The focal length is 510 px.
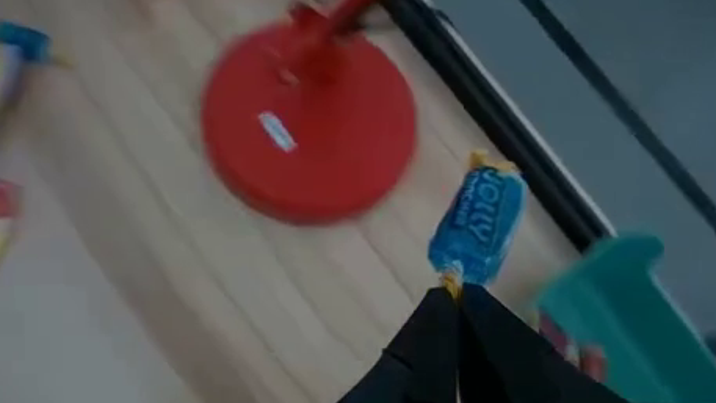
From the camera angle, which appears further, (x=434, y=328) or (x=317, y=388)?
(x=317, y=388)

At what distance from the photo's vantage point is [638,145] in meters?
1.46

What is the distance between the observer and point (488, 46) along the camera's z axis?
1.47 metres

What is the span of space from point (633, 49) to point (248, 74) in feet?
5.29

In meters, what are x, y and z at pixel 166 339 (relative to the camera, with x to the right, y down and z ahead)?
(-0.114, 0.083, 0.309)

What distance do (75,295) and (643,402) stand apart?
1.253 ft

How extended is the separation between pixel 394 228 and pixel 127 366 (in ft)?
0.61

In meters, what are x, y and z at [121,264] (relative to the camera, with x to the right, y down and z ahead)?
(-0.143, 0.038, 0.318)

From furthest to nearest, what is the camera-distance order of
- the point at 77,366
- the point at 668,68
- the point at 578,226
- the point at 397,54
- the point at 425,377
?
1. the point at 668,68
2. the point at 397,54
3. the point at 578,226
4. the point at 77,366
5. the point at 425,377

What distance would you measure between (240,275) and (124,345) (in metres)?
0.08

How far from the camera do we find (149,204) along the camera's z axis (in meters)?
0.33

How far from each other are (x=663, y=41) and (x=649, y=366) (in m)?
1.63

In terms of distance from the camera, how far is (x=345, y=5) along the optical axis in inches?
11.09

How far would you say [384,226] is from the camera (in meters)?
0.36

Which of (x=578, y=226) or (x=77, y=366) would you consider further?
(x=578, y=226)

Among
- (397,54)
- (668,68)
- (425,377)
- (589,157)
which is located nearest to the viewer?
(425,377)

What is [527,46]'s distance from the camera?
1501mm

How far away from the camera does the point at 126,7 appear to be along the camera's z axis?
375 mm

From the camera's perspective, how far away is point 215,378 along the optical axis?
30.7 cm

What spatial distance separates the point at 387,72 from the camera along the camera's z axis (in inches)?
14.42

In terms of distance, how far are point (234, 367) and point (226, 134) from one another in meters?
0.14

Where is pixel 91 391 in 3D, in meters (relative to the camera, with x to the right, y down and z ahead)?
(-0.150, 0.107, 0.293)
